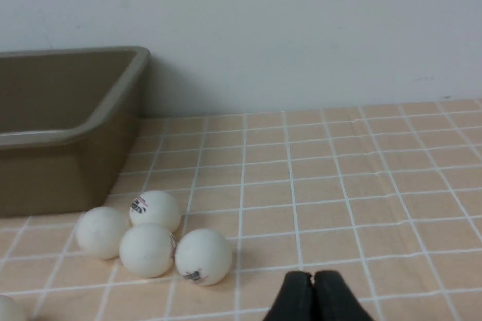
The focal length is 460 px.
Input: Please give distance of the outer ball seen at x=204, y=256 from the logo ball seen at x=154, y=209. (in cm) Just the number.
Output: 7.4
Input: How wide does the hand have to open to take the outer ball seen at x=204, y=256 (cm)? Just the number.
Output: 4.1
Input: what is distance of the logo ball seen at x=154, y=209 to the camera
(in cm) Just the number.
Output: 36.7
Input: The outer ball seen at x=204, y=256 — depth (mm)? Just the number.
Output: 319
